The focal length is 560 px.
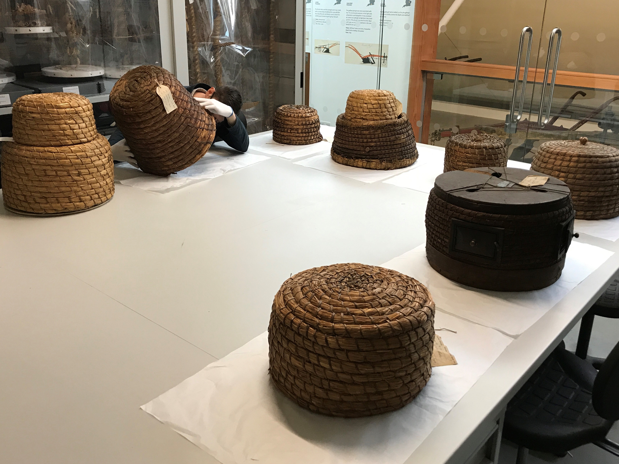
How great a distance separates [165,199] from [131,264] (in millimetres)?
507

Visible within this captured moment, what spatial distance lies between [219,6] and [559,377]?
2.46 metres

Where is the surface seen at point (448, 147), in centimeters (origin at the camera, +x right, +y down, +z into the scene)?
(50, -30, 199)

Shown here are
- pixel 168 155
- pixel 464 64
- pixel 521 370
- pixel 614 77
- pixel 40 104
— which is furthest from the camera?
pixel 464 64

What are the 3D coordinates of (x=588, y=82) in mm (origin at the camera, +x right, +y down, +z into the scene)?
(1598, -857, 3186)

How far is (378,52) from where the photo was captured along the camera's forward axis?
3.96 meters

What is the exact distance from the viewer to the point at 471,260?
1.28 metres

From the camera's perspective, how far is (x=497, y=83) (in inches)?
139

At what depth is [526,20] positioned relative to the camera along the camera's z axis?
341 centimetres

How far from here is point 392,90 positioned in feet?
13.3

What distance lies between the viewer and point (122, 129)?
6.41 ft

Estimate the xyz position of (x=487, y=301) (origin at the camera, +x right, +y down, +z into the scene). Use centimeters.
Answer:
(40, 15, 126)

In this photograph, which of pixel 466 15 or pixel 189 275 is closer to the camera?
pixel 189 275

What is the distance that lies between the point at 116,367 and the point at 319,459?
0.43 meters

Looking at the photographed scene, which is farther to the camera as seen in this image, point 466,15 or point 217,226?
point 466,15

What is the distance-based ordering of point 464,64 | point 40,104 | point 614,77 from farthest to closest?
point 464,64 > point 614,77 > point 40,104

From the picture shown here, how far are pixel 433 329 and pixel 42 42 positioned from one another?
7.27ft

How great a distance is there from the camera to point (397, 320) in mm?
864

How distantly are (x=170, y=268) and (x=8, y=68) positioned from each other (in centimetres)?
147

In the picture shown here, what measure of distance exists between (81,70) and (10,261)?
1355mm

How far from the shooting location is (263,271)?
139 centimetres

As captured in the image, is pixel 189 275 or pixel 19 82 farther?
pixel 19 82

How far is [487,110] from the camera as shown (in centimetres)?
365
